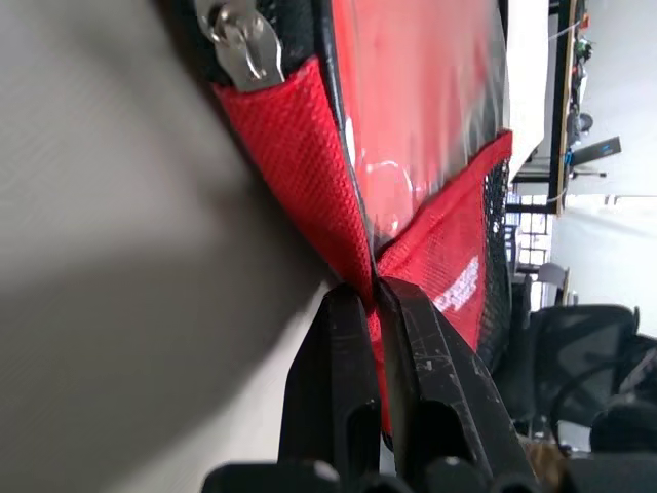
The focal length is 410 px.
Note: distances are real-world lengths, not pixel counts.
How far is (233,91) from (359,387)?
0.165 feet

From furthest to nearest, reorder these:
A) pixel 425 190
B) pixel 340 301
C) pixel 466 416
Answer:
pixel 425 190, pixel 340 301, pixel 466 416

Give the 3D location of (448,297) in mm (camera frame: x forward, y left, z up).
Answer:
(152, -45, -18)

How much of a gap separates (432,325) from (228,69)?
0.055 metres

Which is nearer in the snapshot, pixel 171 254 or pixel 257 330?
pixel 171 254

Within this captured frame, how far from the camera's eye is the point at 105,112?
0.212 ft

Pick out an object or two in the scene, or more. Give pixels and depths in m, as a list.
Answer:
- red fabric (307, 175): 0.070 m

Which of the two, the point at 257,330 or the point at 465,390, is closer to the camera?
the point at 465,390

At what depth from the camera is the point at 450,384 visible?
0.062 metres

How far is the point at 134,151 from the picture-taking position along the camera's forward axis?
6.8 cm

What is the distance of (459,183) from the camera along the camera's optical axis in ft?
0.516

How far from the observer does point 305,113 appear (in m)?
0.064

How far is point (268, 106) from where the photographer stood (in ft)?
0.209

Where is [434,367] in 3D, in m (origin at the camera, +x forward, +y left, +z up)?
(0.064, -0.017, -0.019)

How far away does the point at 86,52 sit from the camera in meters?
0.062

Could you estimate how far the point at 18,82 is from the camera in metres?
0.058

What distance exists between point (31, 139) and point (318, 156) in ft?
0.143
